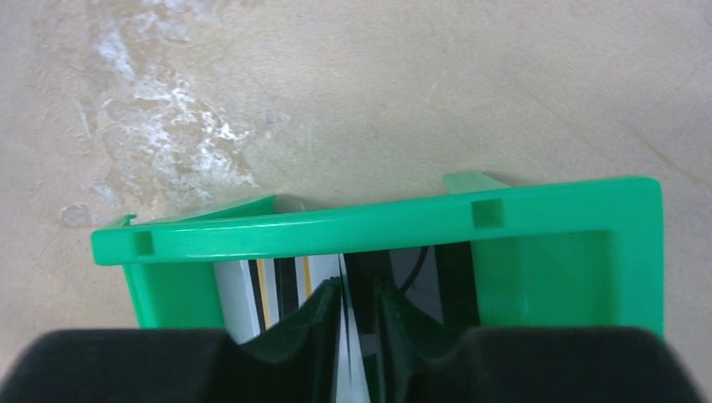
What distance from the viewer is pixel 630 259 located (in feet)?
0.257

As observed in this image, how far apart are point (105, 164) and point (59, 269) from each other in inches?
2.75

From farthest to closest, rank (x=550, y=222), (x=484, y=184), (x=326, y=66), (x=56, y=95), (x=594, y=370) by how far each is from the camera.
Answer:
(x=56, y=95), (x=326, y=66), (x=484, y=184), (x=550, y=222), (x=594, y=370)

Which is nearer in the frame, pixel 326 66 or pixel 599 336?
pixel 599 336

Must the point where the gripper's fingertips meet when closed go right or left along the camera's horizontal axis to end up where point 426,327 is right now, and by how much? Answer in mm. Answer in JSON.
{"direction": "right", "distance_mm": 18}

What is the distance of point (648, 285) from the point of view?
7.9 centimetres

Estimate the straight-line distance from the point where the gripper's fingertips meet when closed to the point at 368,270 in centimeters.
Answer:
1.9

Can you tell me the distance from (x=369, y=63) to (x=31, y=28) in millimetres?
172

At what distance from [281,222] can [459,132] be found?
96 mm

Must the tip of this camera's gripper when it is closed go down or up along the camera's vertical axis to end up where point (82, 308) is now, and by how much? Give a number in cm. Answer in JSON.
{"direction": "down", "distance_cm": 2.2}

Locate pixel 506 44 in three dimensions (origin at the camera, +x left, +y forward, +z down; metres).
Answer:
(-0.059, 0.146, -0.065)

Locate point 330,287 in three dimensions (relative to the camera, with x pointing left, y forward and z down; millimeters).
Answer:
(11, 125, 28)

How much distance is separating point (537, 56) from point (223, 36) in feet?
0.448

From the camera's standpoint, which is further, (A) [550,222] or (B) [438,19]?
(B) [438,19]

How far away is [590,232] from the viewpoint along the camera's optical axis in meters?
0.086

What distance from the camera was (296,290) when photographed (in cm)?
17.3

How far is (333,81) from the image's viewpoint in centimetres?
16.0

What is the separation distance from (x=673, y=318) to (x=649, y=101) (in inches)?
3.59

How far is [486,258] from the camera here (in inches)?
5.89

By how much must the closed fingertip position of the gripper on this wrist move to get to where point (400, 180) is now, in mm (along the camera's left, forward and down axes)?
(-19, 16, -47)

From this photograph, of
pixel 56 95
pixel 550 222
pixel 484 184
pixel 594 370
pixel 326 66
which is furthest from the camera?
pixel 56 95

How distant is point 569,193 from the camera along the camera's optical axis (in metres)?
0.077

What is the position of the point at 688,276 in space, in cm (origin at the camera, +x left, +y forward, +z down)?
(-13.5, 14.8, 2.9)

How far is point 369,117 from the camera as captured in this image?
0.160m

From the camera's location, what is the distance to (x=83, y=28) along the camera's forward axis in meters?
0.176

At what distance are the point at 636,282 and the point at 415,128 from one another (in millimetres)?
100
